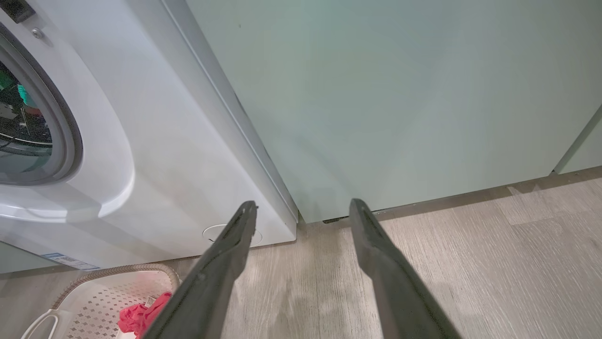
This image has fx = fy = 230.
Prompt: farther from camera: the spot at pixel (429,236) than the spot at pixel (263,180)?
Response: yes

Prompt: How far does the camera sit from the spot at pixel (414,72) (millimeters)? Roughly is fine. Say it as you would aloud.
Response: two hundred thirteen millimetres

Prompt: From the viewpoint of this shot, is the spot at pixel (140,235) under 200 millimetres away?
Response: no

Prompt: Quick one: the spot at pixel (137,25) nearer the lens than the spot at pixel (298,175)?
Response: yes

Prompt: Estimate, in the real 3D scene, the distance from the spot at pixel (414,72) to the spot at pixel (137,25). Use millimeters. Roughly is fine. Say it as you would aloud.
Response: two hundred thirty-six millimetres

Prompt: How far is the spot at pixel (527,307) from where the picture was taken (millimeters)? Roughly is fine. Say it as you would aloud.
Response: three hundred twenty-seven millimetres

